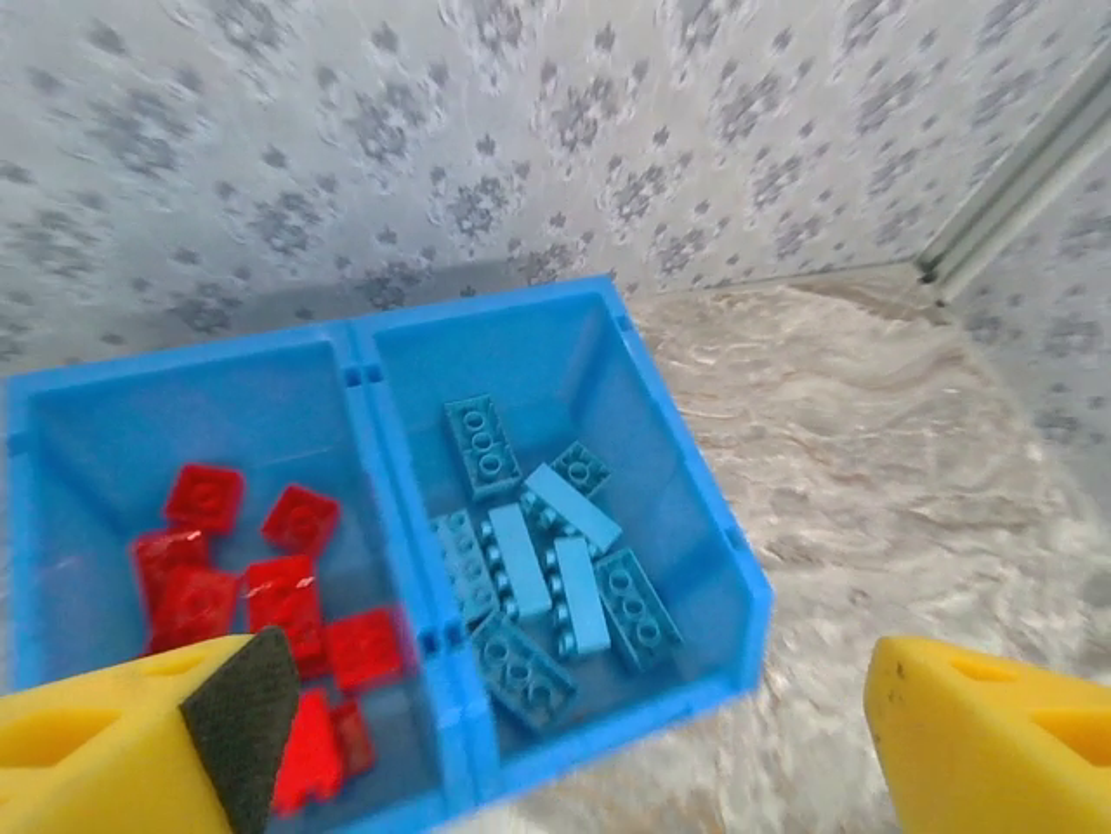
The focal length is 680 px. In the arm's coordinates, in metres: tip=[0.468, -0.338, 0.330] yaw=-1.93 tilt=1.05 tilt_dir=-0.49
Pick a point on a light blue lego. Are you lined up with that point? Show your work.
Light blue lego: at (646, 635)
Where the gripper would land if lowered vertically: (453, 805)
Offset right in the image: about 0.106 m
Offset up in the image: about 0.092 m
Image right, in the arm's axes = (cos(yaw), sin(yaw)) = (cos(-1.93), sin(-1.93)) = (-0.352, -0.936)
Image up, in the arm's axes = (-sin(yaw), cos(yaw)) = (0.936, -0.352)
Move = offset right * image right + offset up * image up = 0.106 * (-0.352, -0.936) + 0.092 * (0.936, -0.352) = (0.049, -0.132) m
Target = tip + move = (0.468, -0.338) + (0.049, -0.132) = (0.517, -0.470) m
Distance to move = sqrt(0.049^2 + (-0.132)^2) = 0.141 m
Lined up (within 0.02 m)? 0.141 >= 0.02, so no
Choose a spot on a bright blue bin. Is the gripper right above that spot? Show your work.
Bright blue bin: at (573, 369)
Where the gripper would land if lowered vertically: (453, 805)
Offset right in the image: about 0.057 m
Offset up in the image: about 0.253 m
Image right, in the arm's axes = (cos(yaw), sin(yaw)) = (cos(-1.93), sin(-1.93)) = (-0.352, -0.936)
Image up, in the arm's axes = (-sin(yaw), cos(yaw)) = (0.936, -0.352)
Move = offset right * image right + offset up * image up = 0.057 * (-0.352, -0.936) + 0.253 * (0.936, -0.352) = (0.217, -0.142) m
Target = tip + move = (0.468, -0.338) + (0.217, -0.142) = (0.685, -0.480) m
Distance to move = sqrt(0.217^2 + (-0.142)^2) = 0.259 m
Lined up (within 0.02 m)? 0.259 >= 0.02, so no
